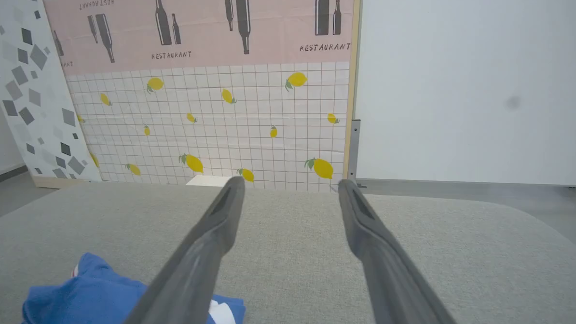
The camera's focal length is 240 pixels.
whether the spot at column 302, row 286 is farther from the viewer than the spot at column 196, row 130
Answer yes or no. Answer: No.
whether the spot at column 187, row 49 is farther from the viewer than the spot at column 376, row 175
Answer yes or no. Answer: No.
whether the spot at column 65, row 118 is farther from the viewer than the spot at column 251, row 44
Answer yes or no. Answer: Yes.
How far is it from the spot at column 187, row 49 over to the spot at column 302, row 286? Roughly is fine. Answer: Just about 37 inches.
What's the z-distance of the spot at column 123, row 74 from the camera? Roughly is fine. Answer: Roughly 39 inches.
